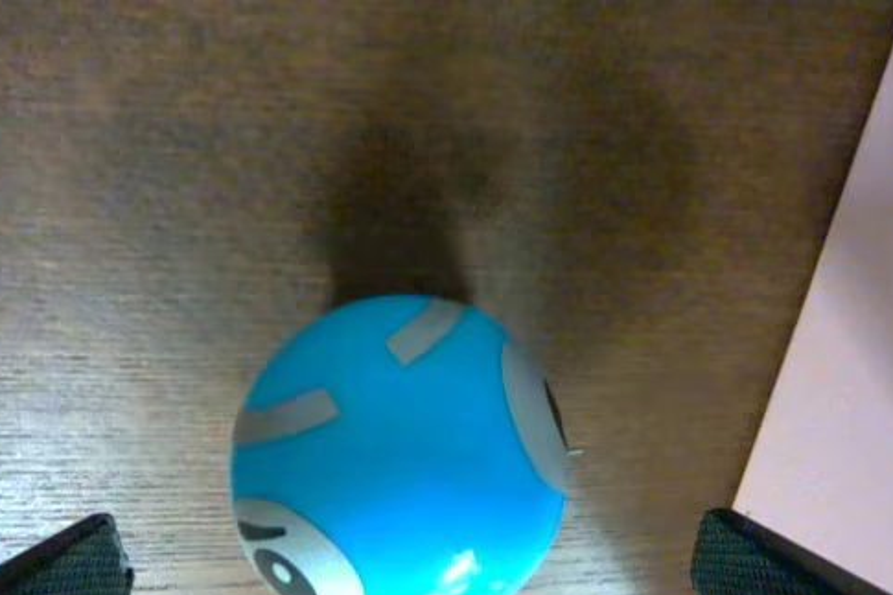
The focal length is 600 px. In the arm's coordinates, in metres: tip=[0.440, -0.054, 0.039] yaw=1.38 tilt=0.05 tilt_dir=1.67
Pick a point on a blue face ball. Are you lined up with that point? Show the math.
Blue face ball: at (400, 461)
Where the gripper would land: (410, 544)
Offset right in the image: about -0.002 m
Offset up in the image: about 0.020 m
Image right, in the arm's axes = (cos(yaw), sin(yaw)) = (cos(1.38), sin(1.38)) = (0.190, 0.982)
Image up, in the arm's axes = (-sin(yaw), cos(yaw)) = (-0.982, 0.190)
Move = offset right * image right + offset up * image up = -0.002 * (0.190, 0.982) + 0.020 * (-0.982, 0.190) = (-0.020, 0.002) m
New position = tip + move = (0.440, -0.054) + (-0.020, 0.002) = (0.420, -0.052) m
Length of the move = sqrt((-0.020)^2 + 0.002^2) = 0.02010 m
Lined up (within 0.02 m)? 0.02010 >= 0.02, so no
